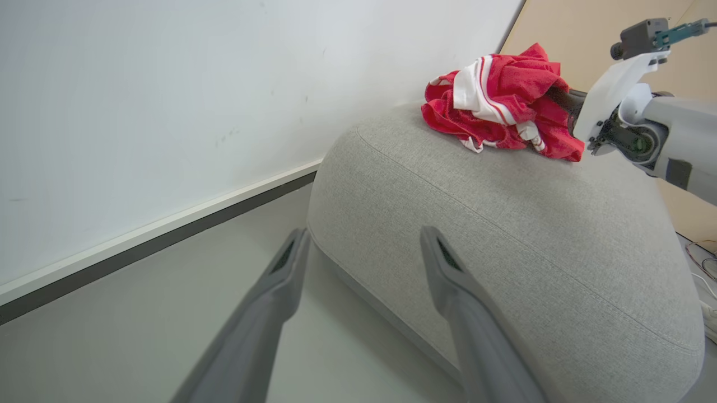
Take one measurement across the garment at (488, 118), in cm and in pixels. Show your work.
Real size ≈ 15.5 cm
Edge pixels: (439, 131), (554, 102)
Size in the image = √((554 − 439)² + (131 − 102)²) = 119 px
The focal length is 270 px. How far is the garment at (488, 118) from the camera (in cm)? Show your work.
Depth = focal length × real size ÷ size in the image = 270 × 15.5 ÷ 119 = 35.2 cm
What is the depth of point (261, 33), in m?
0.45
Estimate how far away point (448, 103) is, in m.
0.39
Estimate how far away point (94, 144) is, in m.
0.36
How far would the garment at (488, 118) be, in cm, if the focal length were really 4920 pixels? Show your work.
Depth = focal length × real size ÷ size in the image = 4920 × 15.5 ÷ 119 = 640.8 cm
